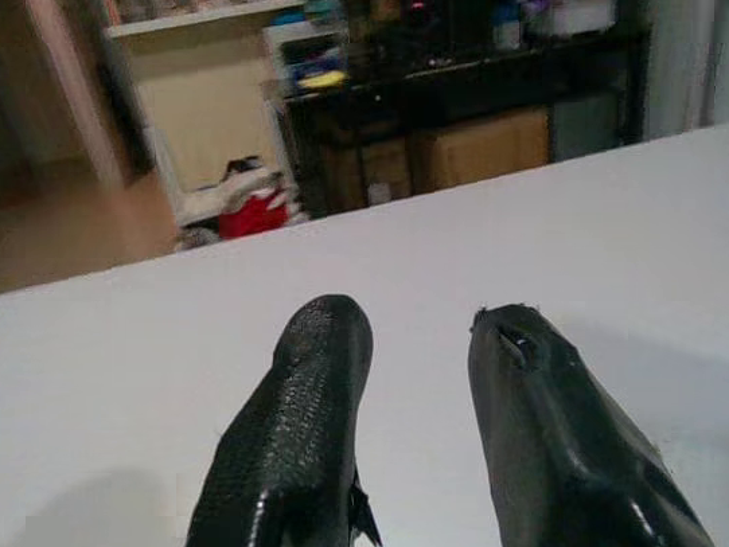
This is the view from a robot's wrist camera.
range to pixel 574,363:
73 millimeters
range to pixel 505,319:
84 millimeters
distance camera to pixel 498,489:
81 millimeters
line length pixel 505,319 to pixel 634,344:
265 millimeters
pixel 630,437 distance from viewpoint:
64 millimeters
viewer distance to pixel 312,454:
62 millimeters
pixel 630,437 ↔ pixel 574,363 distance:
12 millimeters
